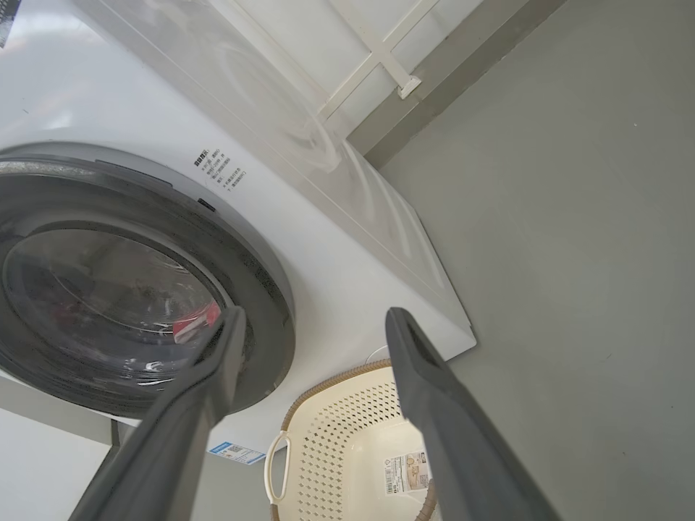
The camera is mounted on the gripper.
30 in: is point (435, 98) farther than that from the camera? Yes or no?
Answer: Yes
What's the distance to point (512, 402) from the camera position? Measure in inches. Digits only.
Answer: 20.3
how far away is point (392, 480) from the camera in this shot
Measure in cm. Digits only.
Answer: 55.8
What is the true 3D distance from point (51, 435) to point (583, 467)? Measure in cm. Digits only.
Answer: 192.0
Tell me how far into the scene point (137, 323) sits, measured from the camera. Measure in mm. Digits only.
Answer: 587
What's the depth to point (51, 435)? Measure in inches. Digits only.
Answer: 53.0
